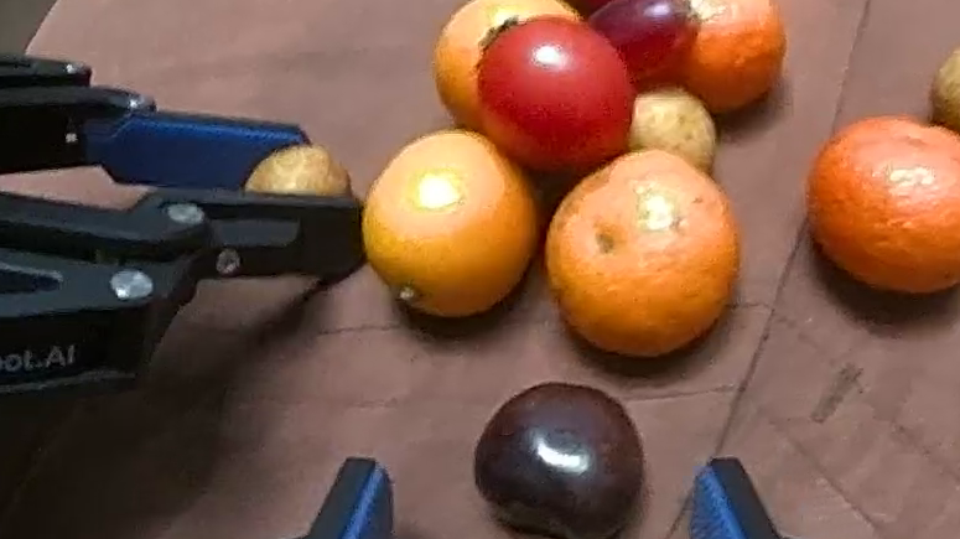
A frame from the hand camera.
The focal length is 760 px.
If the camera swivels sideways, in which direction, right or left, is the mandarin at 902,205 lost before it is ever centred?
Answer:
Left.
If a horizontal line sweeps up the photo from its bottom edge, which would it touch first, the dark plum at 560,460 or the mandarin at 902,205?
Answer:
The dark plum.
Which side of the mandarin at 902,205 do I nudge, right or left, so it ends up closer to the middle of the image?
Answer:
Right.
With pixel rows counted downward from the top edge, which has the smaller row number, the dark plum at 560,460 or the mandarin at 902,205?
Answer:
The mandarin.
